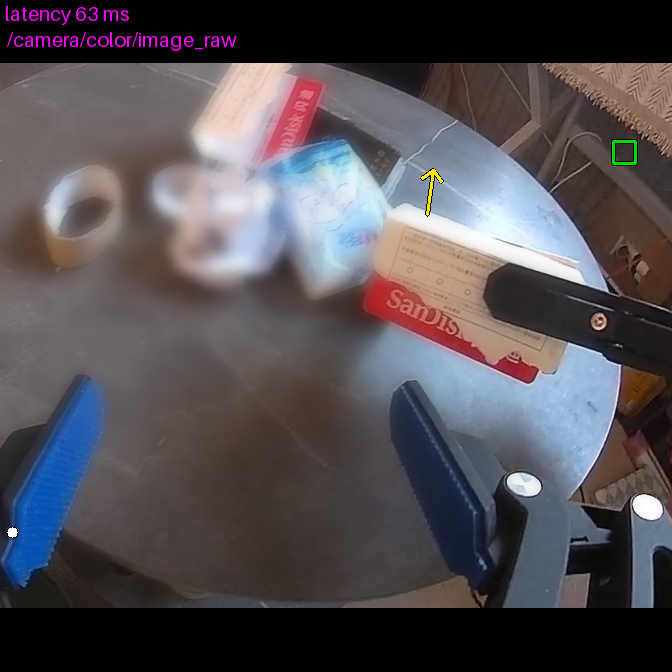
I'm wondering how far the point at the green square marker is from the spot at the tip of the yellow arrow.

940 mm

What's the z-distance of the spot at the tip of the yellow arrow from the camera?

359 mm

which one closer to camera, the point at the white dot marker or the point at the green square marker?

the point at the white dot marker

